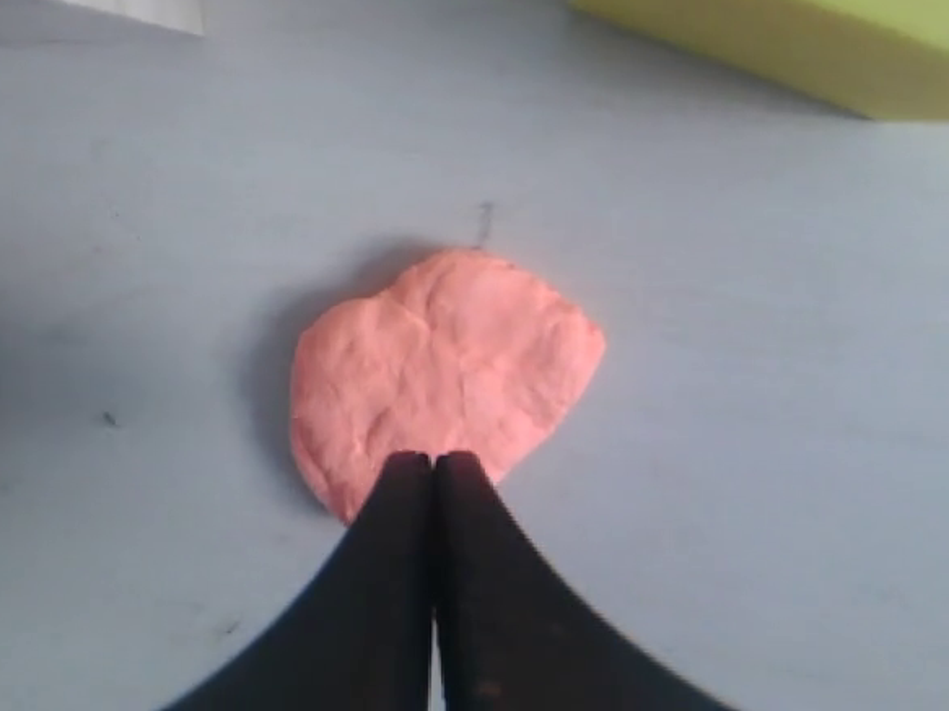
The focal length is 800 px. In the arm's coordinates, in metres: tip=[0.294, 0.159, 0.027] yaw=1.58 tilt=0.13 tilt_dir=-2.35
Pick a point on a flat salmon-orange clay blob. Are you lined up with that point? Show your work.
Flat salmon-orange clay blob: pixel (454, 363)
Spot straight below the gripper: (447, 420)
Gap right in the picture ≈ 0.001 m
Gap up in the picture ≈ 0.011 m
Picture right, in the arm's axes = (cos(yaw), sin(yaw)) = (cos(1.58), sin(1.58)) = (-0.009, 1.000)
Picture up, in the arm's axes = (-sin(yaw), cos(yaw)) = (-1.000, -0.009)
Move = gap right · picture right + gap up · picture up = 0.001 · (-0.009, 1.000) + 0.011 · (-1.000, -0.009) = (-0.011, 0.001) m
Target = tip + move = (0.294, 0.159) + (-0.011, 0.001) = (0.283, 0.160) m
Distance to move = √((-0.011)² + 0.001²) = 0.011 m
Lined up (within 0.02 m)? 0.011 < 0.02, so yes
